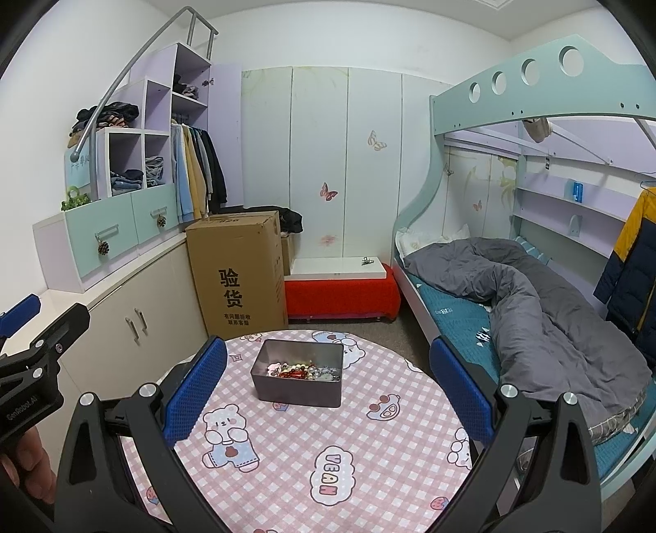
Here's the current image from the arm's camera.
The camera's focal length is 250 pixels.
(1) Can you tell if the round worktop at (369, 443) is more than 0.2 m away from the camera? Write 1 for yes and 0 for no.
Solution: 1
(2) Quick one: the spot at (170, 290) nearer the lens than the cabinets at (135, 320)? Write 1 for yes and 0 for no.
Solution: 0
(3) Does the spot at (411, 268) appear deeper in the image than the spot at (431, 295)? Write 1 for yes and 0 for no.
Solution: 1
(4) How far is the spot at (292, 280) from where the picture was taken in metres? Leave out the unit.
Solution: 1.619
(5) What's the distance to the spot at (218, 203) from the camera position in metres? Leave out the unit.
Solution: 1.548
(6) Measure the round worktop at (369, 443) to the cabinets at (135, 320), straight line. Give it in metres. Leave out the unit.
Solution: 0.912
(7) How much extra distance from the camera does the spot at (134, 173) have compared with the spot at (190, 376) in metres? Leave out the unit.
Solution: 0.749
